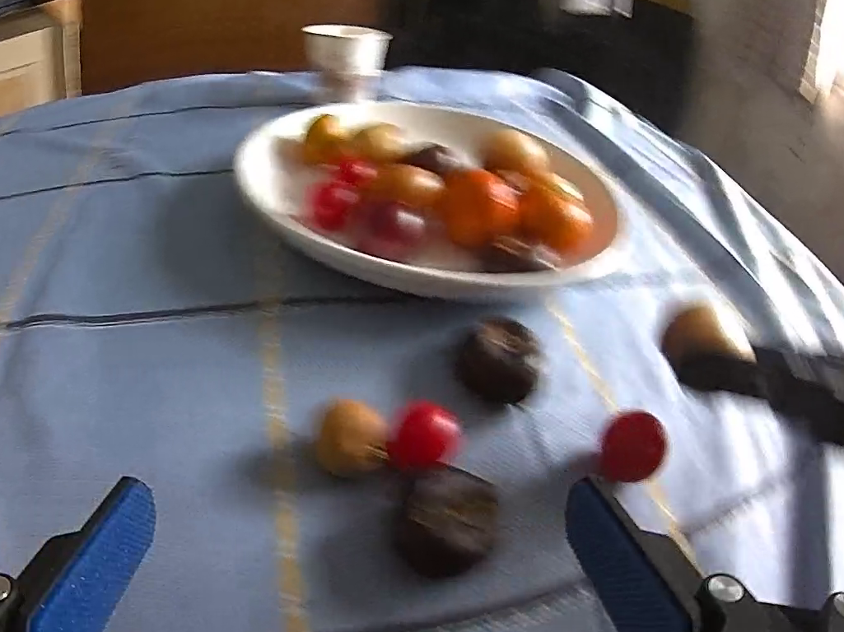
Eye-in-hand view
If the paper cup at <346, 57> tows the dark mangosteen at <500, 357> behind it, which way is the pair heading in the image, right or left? Left.
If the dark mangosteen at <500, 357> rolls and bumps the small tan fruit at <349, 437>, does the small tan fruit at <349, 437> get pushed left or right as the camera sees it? Left.
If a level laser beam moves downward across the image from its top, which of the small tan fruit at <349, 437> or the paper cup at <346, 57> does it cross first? The paper cup.
